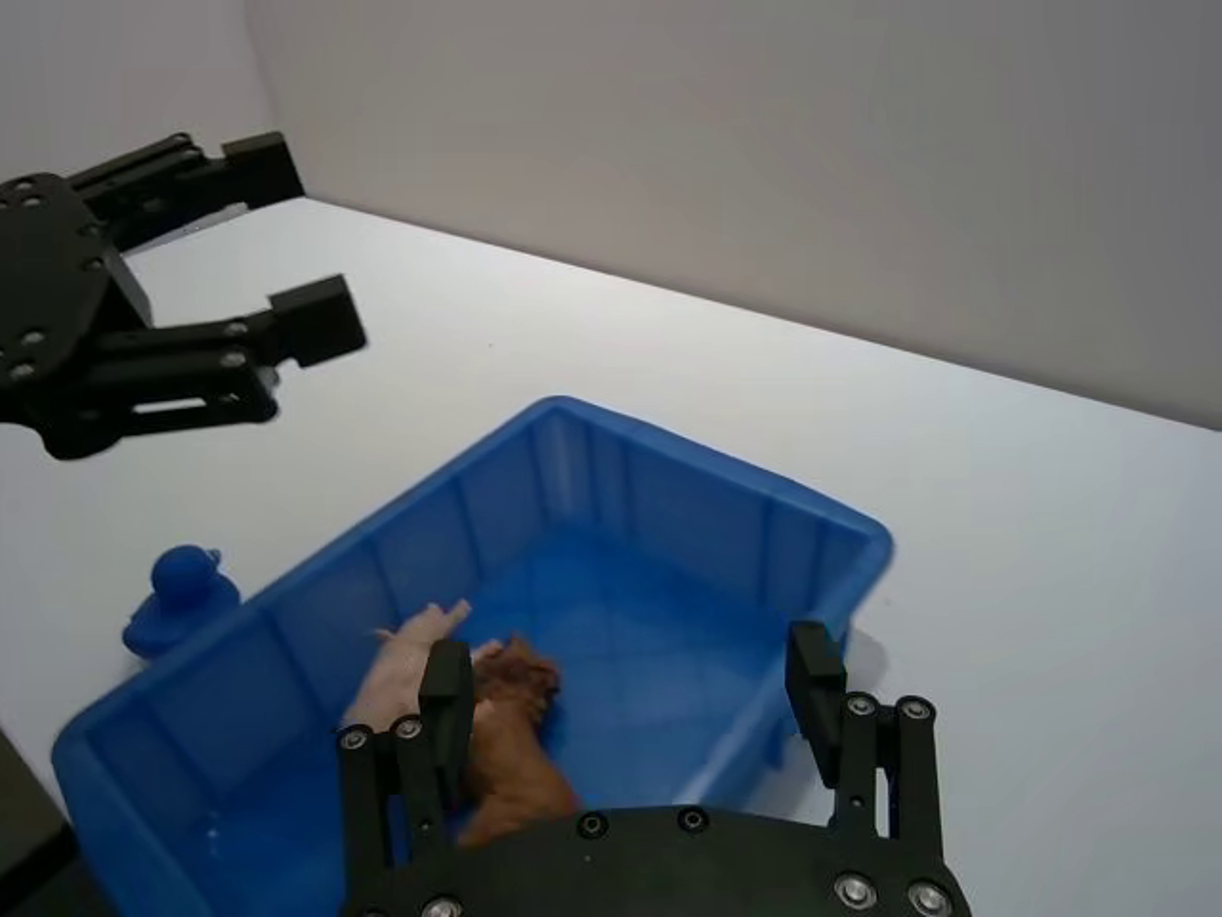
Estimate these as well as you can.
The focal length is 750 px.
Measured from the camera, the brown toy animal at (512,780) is 26.1 cm away.
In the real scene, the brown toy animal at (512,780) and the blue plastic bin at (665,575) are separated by 13.2 cm, point to point.
